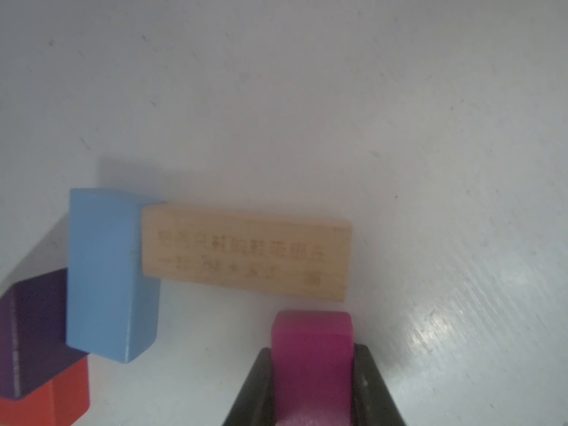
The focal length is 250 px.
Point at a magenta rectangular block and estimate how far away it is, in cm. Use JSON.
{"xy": [311, 351], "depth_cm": 7.7}
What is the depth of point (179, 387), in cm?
10.8
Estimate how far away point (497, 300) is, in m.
0.084
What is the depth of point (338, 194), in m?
0.087
